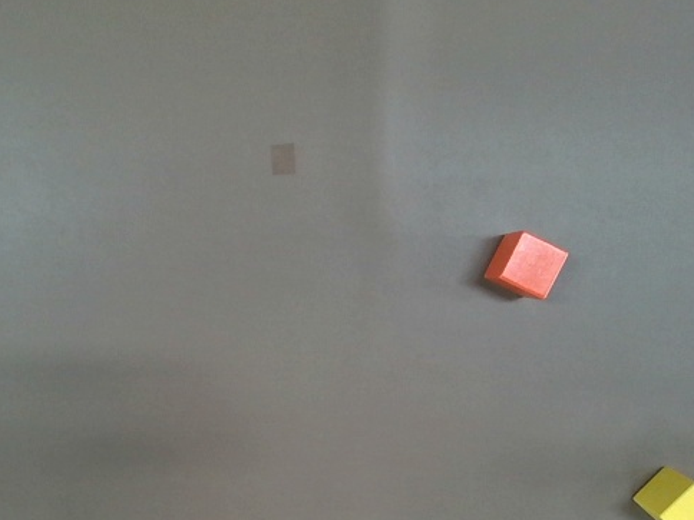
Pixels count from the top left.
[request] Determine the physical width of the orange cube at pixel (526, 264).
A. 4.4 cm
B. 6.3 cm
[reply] B. 6.3 cm
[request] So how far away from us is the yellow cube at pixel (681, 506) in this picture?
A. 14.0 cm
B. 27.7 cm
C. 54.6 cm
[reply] C. 54.6 cm
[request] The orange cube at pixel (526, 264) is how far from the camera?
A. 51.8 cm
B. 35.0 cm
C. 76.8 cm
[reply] A. 51.8 cm
